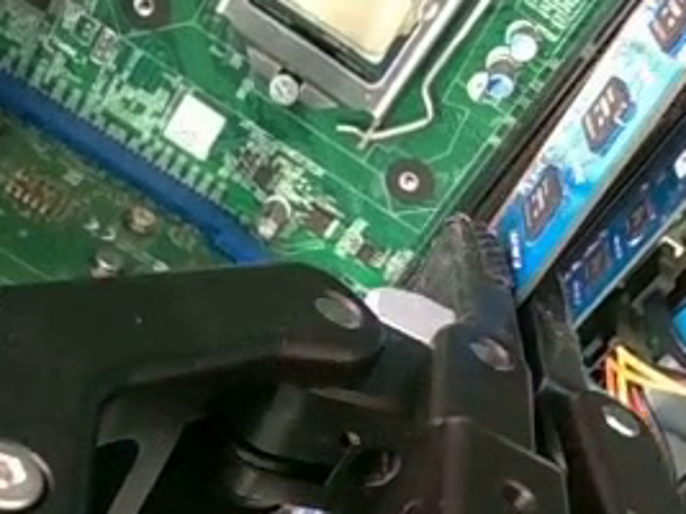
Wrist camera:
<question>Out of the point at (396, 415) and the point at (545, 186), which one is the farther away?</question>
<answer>Probably the point at (545, 186).</answer>
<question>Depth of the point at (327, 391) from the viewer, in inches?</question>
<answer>4.5in.</answer>
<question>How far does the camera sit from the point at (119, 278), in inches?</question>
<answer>The depth is 4.2in.</answer>
